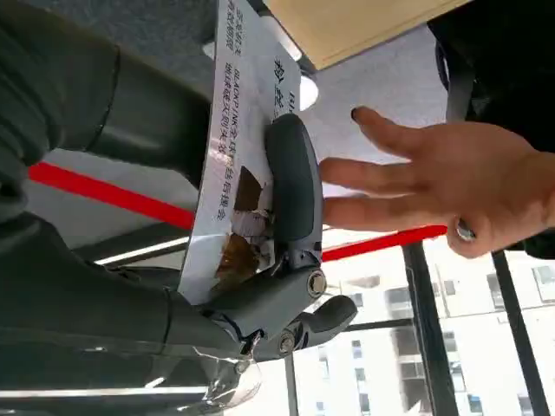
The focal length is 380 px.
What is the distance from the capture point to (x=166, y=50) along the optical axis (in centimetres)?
155.5

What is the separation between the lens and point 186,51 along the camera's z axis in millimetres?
1567

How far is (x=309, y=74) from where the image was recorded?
69.01 inches

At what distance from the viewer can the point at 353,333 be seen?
3.402 metres

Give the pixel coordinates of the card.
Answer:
(237, 147)

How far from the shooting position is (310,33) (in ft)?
1.746

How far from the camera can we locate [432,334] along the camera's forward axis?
2.943 meters

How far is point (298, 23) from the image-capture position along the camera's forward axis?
513 mm

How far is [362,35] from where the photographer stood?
545 millimetres
